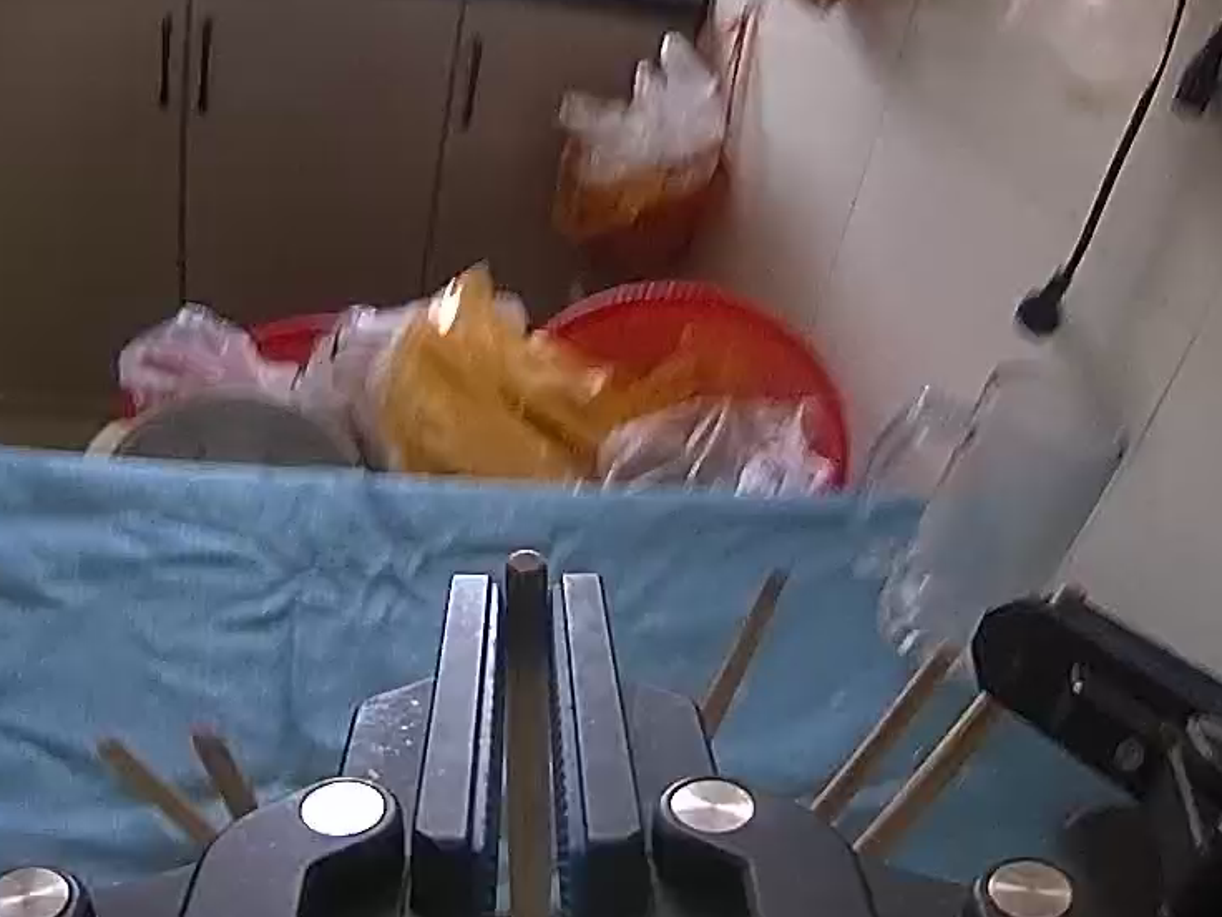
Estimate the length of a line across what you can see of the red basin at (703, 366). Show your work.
Real span ≈ 28.0 cm
Opposite edges: (580, 297), (846, 413)
Apparent span = √((846 − 580)² + (413 − 297)²) = 290 px
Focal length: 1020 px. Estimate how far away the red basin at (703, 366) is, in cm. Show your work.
Distance from the camera = focal length × real span ÷ apparent span = 1020 × 28.0 ÷ 290 = 98.5 cm
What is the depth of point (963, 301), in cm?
80.8
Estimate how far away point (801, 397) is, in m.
0.924
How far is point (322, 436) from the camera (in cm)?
86.5
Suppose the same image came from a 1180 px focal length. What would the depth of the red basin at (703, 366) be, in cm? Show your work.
Distance from the camera = focal length × real span ÷ apparent span = 1180 × 28.0 ÷ 290 = 113.9 cm
